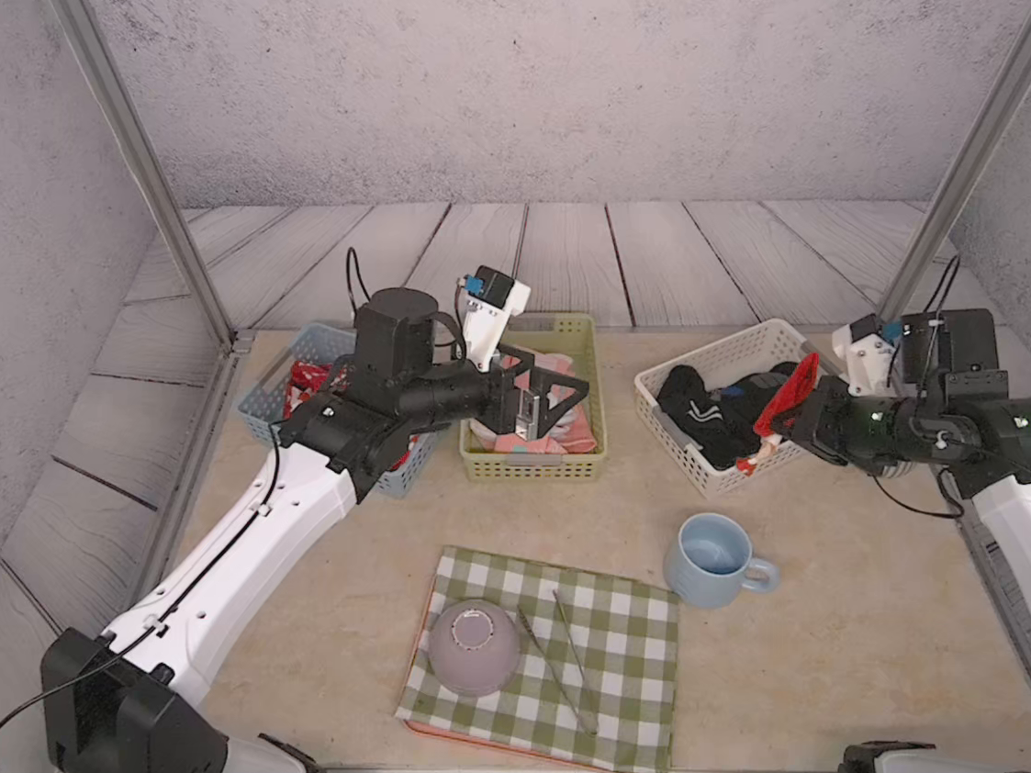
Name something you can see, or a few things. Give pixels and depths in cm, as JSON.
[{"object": "green white checkered cloth", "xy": [593, 680], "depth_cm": 84.3}, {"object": "lilac ceramic bowl", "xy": [474, 644], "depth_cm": 80.7}]
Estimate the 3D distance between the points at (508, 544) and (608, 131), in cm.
60.4
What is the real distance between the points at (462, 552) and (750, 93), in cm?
74.2
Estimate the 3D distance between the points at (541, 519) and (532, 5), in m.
0.679
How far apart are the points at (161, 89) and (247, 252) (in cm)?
27.8
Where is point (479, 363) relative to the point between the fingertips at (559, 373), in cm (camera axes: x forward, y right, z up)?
-7.5, -7.8, 0.8
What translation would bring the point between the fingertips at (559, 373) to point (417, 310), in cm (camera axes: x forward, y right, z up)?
-14.8, -12.6, 4.9
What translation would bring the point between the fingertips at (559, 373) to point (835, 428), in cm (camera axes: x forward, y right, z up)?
-7.7, 24.9, -5.2
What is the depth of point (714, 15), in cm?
87.5
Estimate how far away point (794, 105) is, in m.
0.960
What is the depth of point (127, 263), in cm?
98.2
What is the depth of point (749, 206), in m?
1.090
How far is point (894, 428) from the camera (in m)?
0.597
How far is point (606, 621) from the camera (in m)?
0.886
